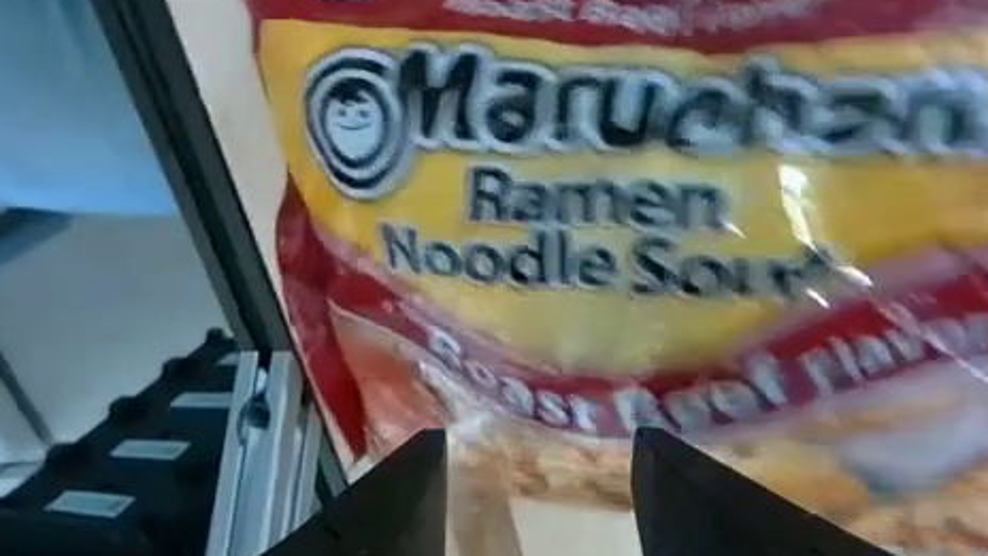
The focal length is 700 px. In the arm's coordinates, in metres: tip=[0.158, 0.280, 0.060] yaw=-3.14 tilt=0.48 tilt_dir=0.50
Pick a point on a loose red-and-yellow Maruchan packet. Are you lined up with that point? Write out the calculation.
Loose red-and-yellow Maruchan packet: pixel (641, 246)
Where the gripper would land: (618, 359)
Offset right in the image ≈ 0.001 m
Offset up in the image ≈ 0.024 m
Image right, in the arm's axes = (cos(yaw), sin(yaw)) = (cos(-3.14), sin(-3.14)) = (-1.000, -0.002)
Image up, in the arm's axes = (-sin(yaw), cos(yaw)) = (0.002, -1.000)
Move = offset right * image right + offset up * image up = 0.001 * (-1.000, -0.002) + 0.024 * (0.002, -1.000) = (-0.001, -0.024) m
Goal = tip + move = (0.158, 0.280) + (-0.001, -0.024) = (0.157, 0.256) m
Length of the move = sqrt((-0.001)^2 + (-0.024)^2) = 0.024 m
Lined up (within 0.02 m)? 0.024 >= 0.02, so no
